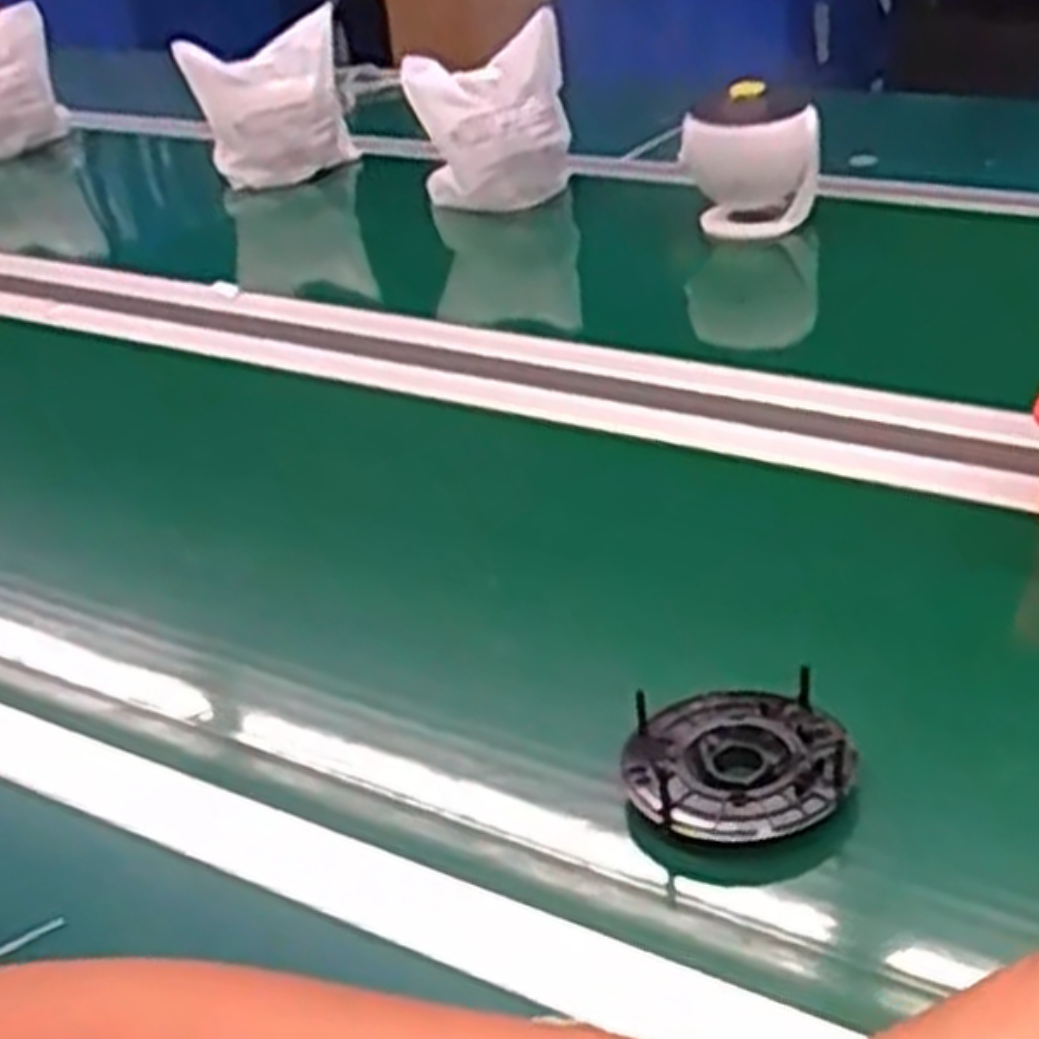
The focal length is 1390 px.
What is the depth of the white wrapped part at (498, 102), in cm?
139.6
